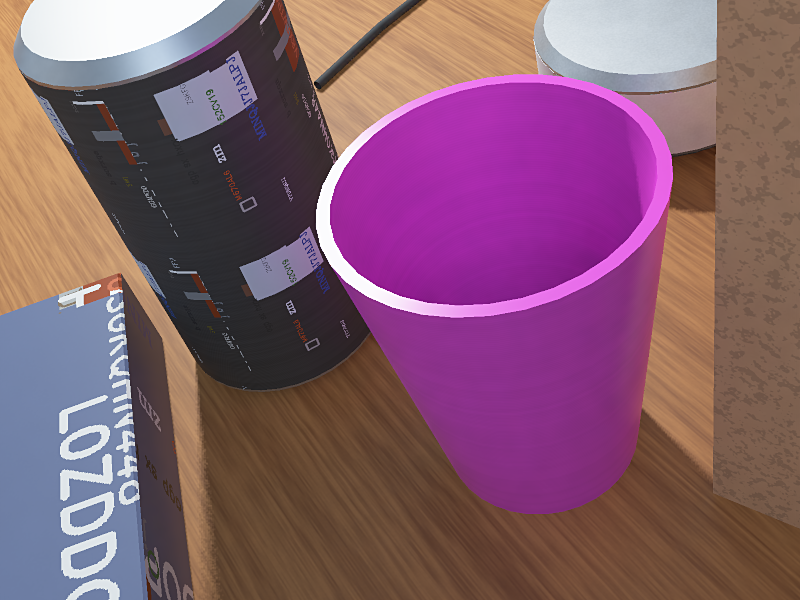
**Question:** From where this photo was taken, how far away is the cup at column 500, row 233? Give it in centimeters.
**Answer:** 25.4

**Question:** I want to know how far the can at column 204, row 171 is from the camera. Give it in centimeters.
**Answer:** 23.5

**Question:** What's the difference between how far pixel column 53, row 342 is and how far pixel column 213, row 84 is from the camera? Give it in centimeters.
**Answer:** 6.6

